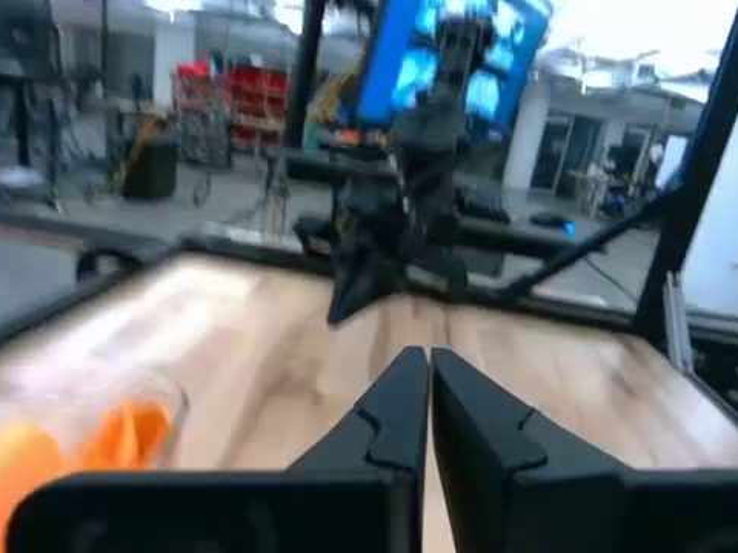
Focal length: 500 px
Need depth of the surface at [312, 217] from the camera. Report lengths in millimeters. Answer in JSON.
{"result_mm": 517}
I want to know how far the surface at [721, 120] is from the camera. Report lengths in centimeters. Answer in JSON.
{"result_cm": 62.5}
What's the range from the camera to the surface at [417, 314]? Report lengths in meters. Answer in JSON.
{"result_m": 0.560}
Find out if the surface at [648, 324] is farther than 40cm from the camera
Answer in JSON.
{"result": true}
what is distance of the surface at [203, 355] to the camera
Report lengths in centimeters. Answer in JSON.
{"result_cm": 42.4}
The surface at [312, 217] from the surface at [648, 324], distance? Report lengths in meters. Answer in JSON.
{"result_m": 0.463}
